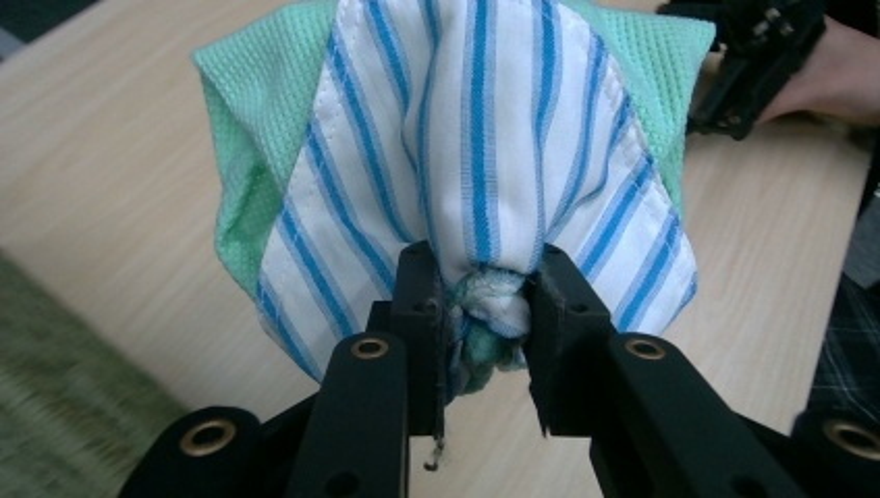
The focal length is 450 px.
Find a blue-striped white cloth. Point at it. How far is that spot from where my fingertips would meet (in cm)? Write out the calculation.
Where the fingertips would meet: at (478, 279), depth ≈ 11.4 cm
Blue-striped white cloth: at (474, 150), depth ≈ 8.6 cm
Forward = object depth − fingertip depth = 8.6 − 11.4 = -2.8 cm
Right of the fingertips ≈ -0.3 cm
Down from the fingertips ≈ -2.6 cm
Distance = √(forward² + right² + down²) = √((-2.8)² + (-0.3)² + (-2.6)²) = 3.8 cm
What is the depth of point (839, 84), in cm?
31.1
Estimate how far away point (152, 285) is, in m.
0.276
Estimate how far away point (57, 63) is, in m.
0.342
